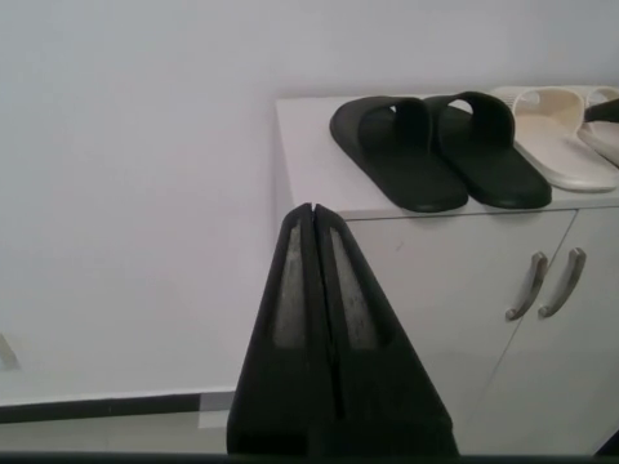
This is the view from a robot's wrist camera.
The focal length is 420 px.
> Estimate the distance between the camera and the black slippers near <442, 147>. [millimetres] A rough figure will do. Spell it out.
Three hundred five millimetres
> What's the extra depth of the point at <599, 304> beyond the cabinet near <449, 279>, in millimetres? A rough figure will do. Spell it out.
Forty-seven millimetres
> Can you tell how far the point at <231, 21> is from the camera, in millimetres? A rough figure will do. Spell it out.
Three hundred seventy-six millimetres
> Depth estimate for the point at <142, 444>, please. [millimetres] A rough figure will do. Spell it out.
Six hundred fifty-three millimetres
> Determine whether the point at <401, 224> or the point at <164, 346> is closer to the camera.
The point at <401, 224>
